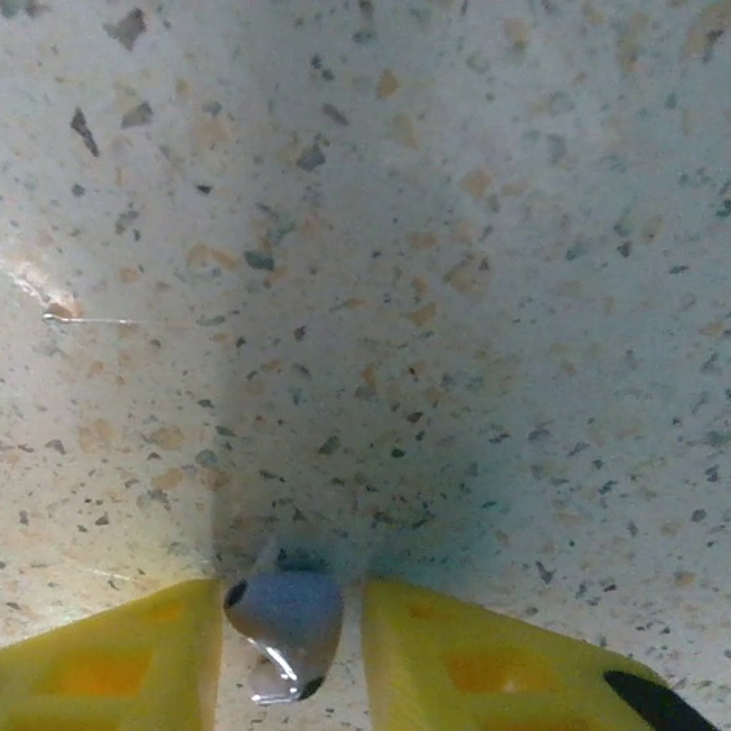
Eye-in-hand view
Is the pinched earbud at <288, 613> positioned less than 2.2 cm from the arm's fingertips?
Yes

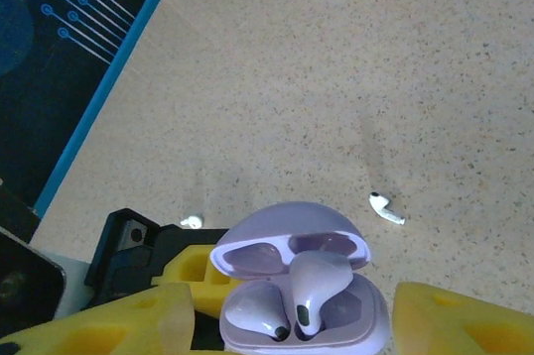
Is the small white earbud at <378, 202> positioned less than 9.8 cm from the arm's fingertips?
No

